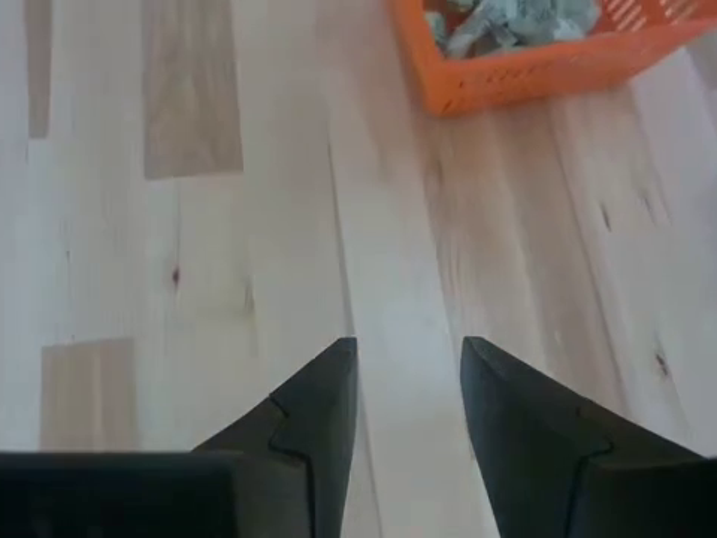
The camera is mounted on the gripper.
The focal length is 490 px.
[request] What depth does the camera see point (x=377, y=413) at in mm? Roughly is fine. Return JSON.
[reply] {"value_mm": 210}
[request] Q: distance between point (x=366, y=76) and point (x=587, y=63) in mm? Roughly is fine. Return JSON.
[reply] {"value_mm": 109}
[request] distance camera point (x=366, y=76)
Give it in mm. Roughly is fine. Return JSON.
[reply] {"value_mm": 256}
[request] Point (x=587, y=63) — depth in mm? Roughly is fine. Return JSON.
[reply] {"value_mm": 232}
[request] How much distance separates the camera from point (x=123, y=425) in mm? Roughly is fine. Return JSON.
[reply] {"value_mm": 200}
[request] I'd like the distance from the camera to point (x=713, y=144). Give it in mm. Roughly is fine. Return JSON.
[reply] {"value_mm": 265}
